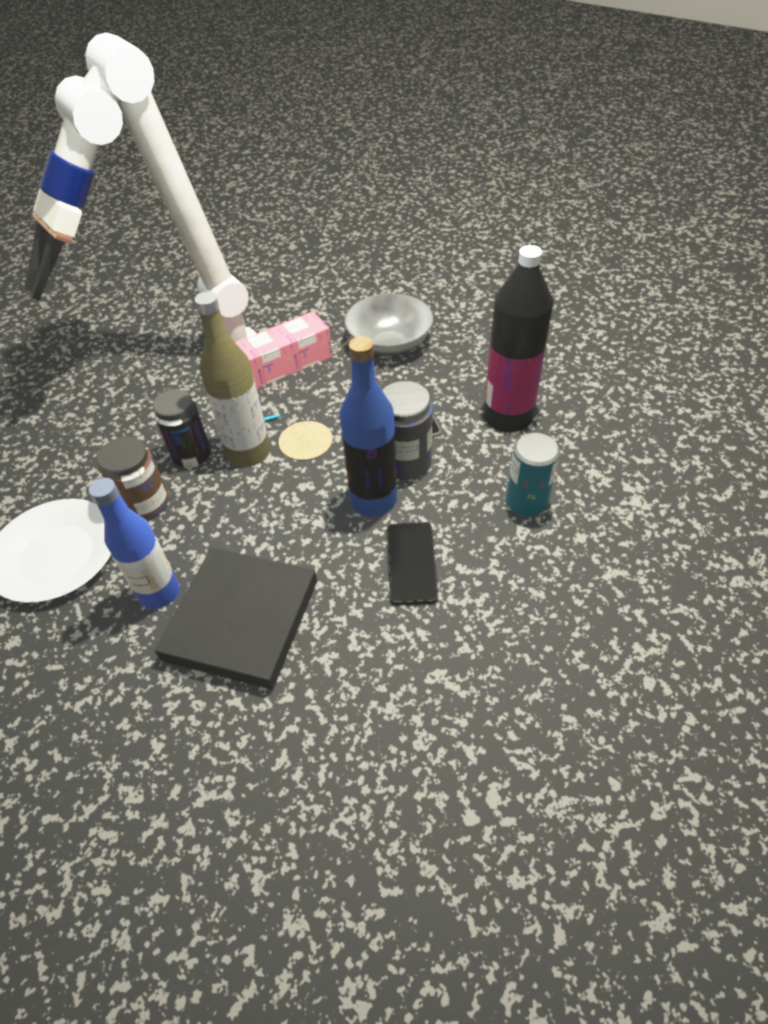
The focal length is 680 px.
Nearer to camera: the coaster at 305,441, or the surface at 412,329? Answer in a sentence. In the depth comparison of the coaster at 305,441 and the surface at 412,329, the closer one is the coaster at 305,441.
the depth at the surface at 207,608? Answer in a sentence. Measured from the camera, the surface at 207,608 is 93.5 cm away.
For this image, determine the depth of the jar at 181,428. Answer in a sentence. The range from the camera to the jar at 181,428 is 107.4 cm.
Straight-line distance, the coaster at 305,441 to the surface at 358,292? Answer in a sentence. The distance from the coaster at 305,441 to the surface at 358,292 is 46.0 cm.
